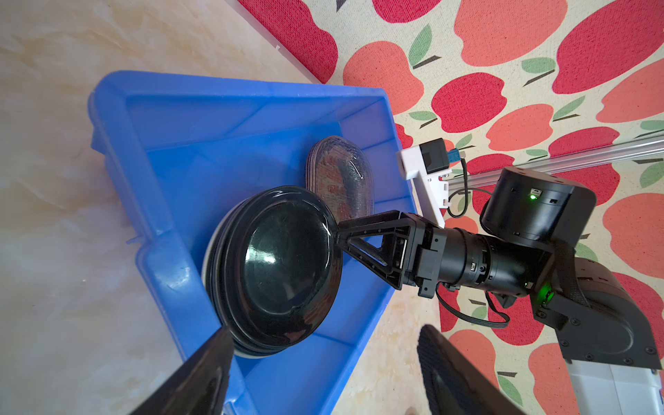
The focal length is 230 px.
- lateral move to align with the black plate seen at 273,270 (centimetres; positive means right): -5
- horizontal and vertical end effector correction for the blue plastic bin seen at 174,137 (centimetres; use signs: + is right and up): [-12, 5]
- forward gap from the gripper tips along the gripper's axis to the blue plastic bin seen at 174,137 (centimetres): 13
